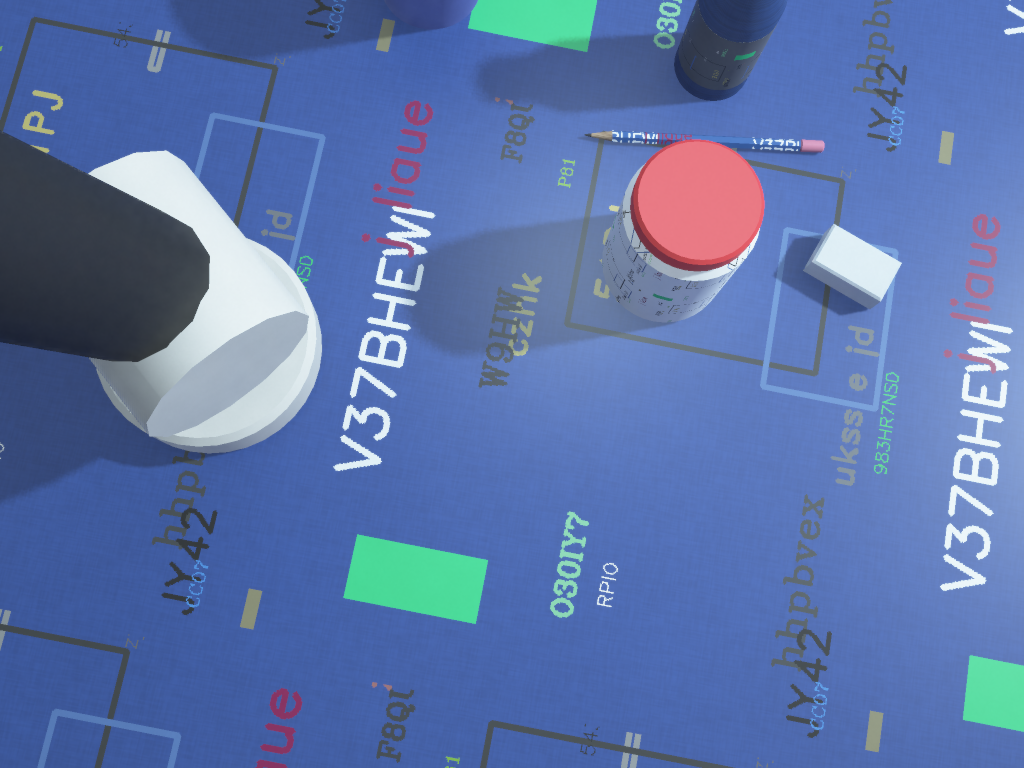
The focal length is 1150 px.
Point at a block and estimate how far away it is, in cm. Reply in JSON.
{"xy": [852, 266], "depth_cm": 66.5}
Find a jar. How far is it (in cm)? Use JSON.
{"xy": [682, 230], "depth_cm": 56.8}
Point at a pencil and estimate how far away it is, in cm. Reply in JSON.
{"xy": [725, 140], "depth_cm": 69.1}
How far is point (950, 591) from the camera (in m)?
0.65
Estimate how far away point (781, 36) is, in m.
0.71
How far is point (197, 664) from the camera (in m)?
0.62
